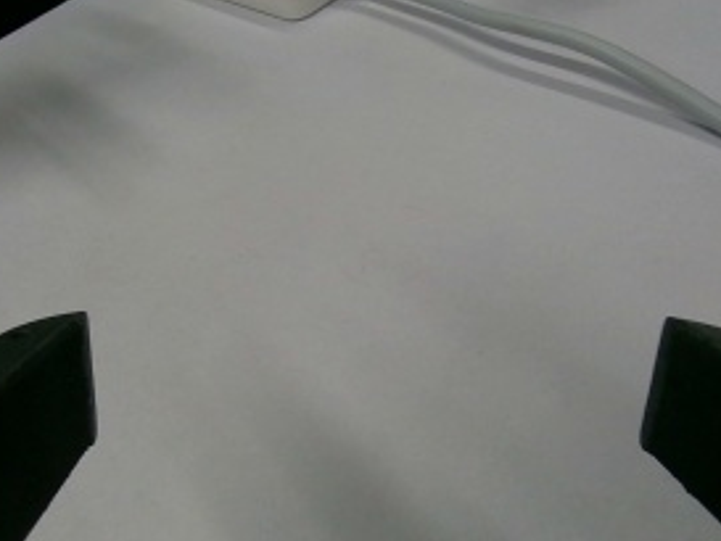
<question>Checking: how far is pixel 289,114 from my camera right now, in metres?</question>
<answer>Estimated at 0.29 metres.</answer>
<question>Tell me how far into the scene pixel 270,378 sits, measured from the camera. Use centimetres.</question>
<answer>19 centimetres, roughly.</answer>
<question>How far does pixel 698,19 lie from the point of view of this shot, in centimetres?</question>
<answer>Around 25 centimetres.</answer>
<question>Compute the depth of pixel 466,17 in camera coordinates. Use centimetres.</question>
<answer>Roughly 30 centimetres from the viewpoint.</answer>
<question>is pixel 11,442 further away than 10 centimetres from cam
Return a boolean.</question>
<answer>False</answer>
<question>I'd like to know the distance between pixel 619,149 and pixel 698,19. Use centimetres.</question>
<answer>Around 8 centimetres, point to point.</answer>
